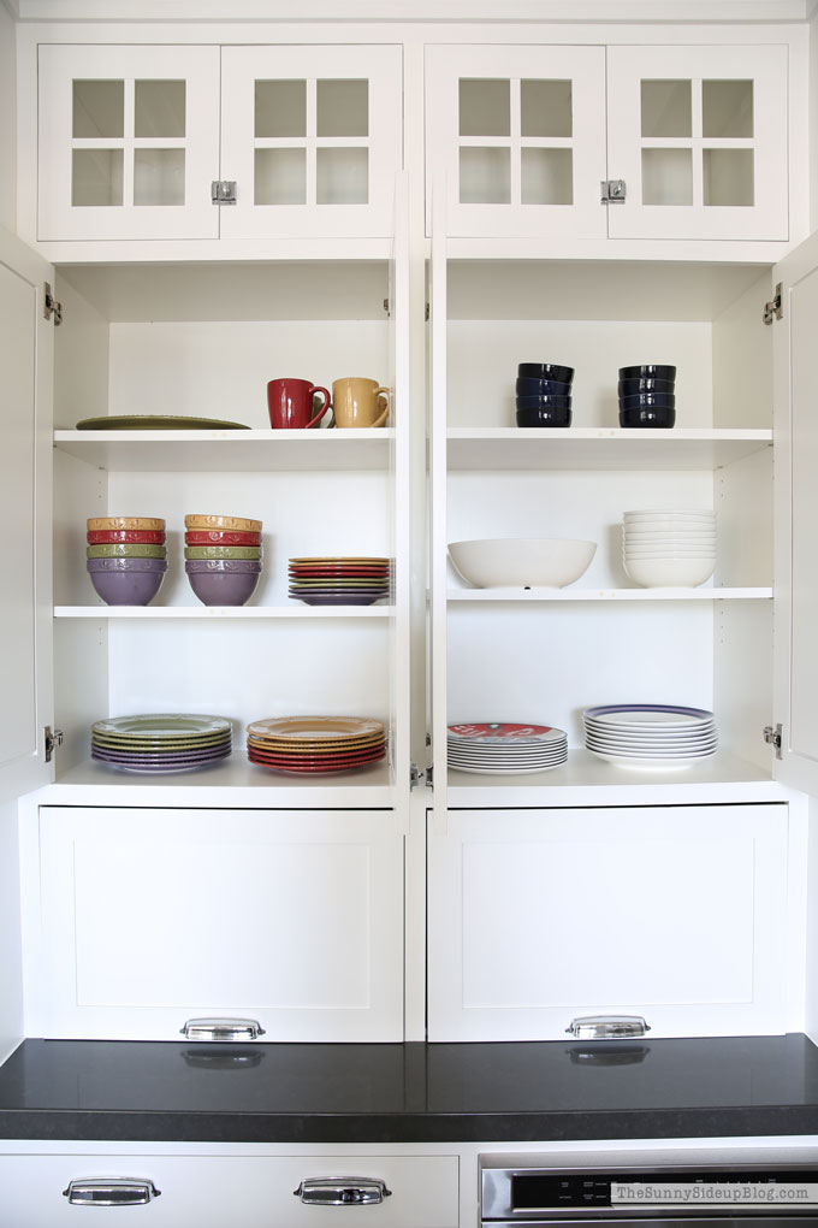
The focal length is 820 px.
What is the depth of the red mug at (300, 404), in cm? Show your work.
Endpoints: (267, 402), (331, 402)
Physical size ≈ 12.2 cm
Size in the image = 331 - 267 = 64 px
Depth = focal length × physical size / size in the image = 820 × 12.2 / 64 = 156.3 cm
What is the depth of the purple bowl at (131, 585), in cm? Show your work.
Endpoints: (87, 569), (166, 569)
Physical size ≈ 15.1 cm
Size in the image = 166 - 87 = 79 px
Depth = focal length × physical size / size in the image = 820 × 15.1 / 79 = 156.7 cm
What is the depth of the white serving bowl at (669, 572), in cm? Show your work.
Endpoints: (626, 574), (713, 572)
Physical size ≈ 16.6 cm
Size in the image = √((713 - 626)² + (574 - 572)²) = 87 px
Depth = focal length × physical size / size in the image = 820 × 16.6 / 87 = 156.5 cm
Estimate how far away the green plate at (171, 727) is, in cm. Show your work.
Endpoints: (92, 727), (233, 727)
Physical size ≈ 29.2 cm
Size in the image = 233 - 92 = 141 px
Depth = focal length × physical size / size in the image = 820 × 29.2 / 141 = 169.8 cm
